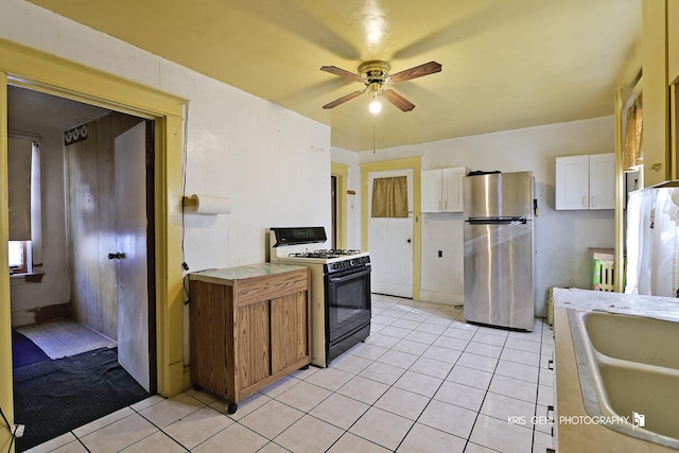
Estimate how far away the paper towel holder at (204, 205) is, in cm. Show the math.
Opposite edges: (182, 203), (231, 206)
True size ≈ 36.7 cm
Apparent size = √((231 - 182)² + (206 - 203)²) = 49 px
Focal length ≈ 320 px
Distance = focal length × true size / apparent size = 320 × 36.7 / 49 = 239.7 cm
